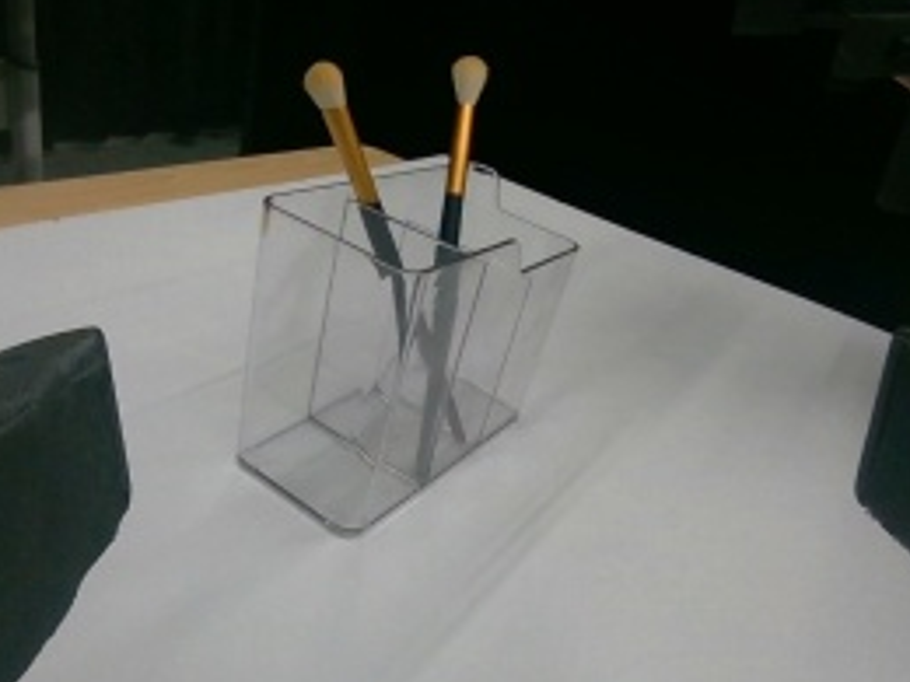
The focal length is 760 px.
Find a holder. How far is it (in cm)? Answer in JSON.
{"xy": [404, 320], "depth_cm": 22.1}
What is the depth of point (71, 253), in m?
0.39
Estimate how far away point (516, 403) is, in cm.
34.1
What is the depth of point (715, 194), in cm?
90.7
